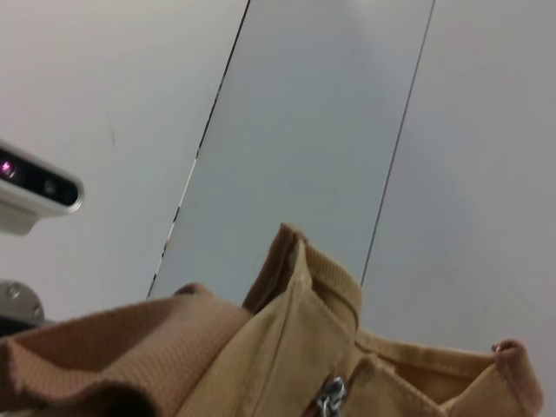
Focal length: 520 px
The picture puts the spot at pixel (331, 14) at a depth of 86.7cm.
Relative to the camera, the spot at pixel (258, 231) sits at a depth of 80.1cm.
The camera's distance to the spot at pixel (413, 294) comes out to 64.4cm.
